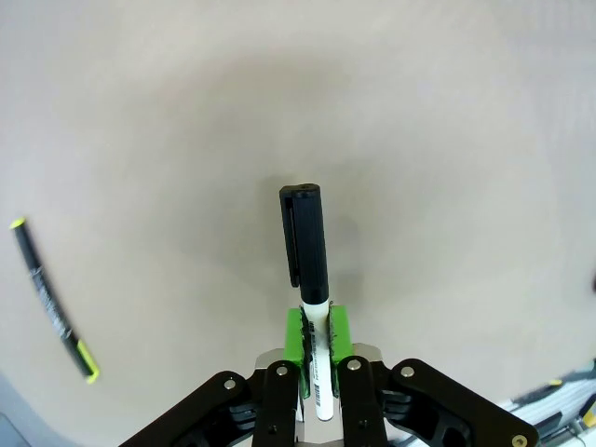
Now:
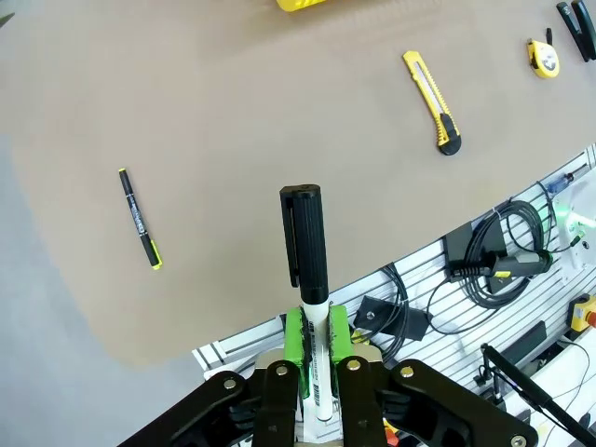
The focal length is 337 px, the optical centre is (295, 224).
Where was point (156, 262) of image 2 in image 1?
[90, 372]
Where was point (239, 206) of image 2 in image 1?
[237, 338]
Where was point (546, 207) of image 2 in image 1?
out of view
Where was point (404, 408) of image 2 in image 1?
on the gripper
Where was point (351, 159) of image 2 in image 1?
[475, 292]
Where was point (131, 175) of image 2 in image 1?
[35, 230]
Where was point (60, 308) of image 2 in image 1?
hidden
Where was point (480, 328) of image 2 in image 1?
hidden
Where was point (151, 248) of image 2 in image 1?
[79, 355]
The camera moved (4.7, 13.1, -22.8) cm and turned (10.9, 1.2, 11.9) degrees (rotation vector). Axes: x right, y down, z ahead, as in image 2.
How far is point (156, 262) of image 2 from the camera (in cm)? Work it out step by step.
In image 1: (90, 372)
Lens distortion: too large to triangulate
Depth by eye ≈ 39.9 cm
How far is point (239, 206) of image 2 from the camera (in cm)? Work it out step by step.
In image 1: (237, 338)
Lens distortion: small
With the camera's turn undone = (237, 338) rotated by (-10.9, -1.2, -11.9) degrees = (258, 427)
Shift in y = 427 − 206 = 221 px
Pixels from centre = 427 − 224 = 203 px
Depth = (focal length × move down − pixels from centre × move ahead) ÷ shift = (337 × 13.1 − 203 × (-22.8)) ÷ 221 = (4414.7 − (-4628.4)) ÷ 221 = 9043.1 ÷ 221 = 40.9 cm
